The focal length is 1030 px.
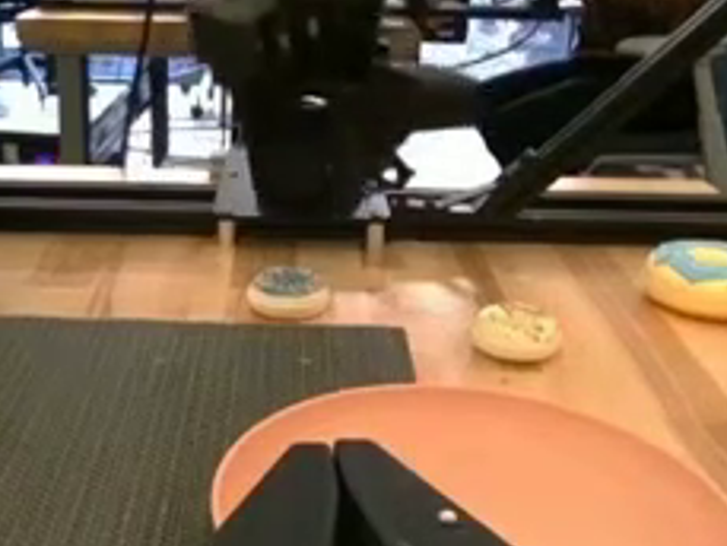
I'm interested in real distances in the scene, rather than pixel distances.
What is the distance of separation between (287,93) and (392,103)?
52 mm

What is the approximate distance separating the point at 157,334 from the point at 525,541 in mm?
245

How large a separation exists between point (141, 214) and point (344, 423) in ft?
1.072

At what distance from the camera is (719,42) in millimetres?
678

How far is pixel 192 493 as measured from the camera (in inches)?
15.72

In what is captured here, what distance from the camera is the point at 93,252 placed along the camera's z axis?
66.8cm

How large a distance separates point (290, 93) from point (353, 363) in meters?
0.139

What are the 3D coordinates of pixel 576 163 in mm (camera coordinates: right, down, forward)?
(141, -74, 725)

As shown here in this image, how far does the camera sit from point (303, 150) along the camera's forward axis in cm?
54.2

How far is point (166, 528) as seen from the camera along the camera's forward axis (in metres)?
0.376

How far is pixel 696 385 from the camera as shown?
532 millimetres

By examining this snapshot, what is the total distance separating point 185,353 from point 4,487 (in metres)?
0.147

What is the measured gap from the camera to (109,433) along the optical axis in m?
0.442

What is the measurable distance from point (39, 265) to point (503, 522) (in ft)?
1.211

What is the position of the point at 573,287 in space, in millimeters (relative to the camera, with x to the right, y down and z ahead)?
(126, 10, 651)

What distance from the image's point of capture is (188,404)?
0.474 meters

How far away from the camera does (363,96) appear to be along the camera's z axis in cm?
51.0

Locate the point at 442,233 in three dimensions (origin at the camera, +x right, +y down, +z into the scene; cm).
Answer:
(5.2, -2.7, 73.1)
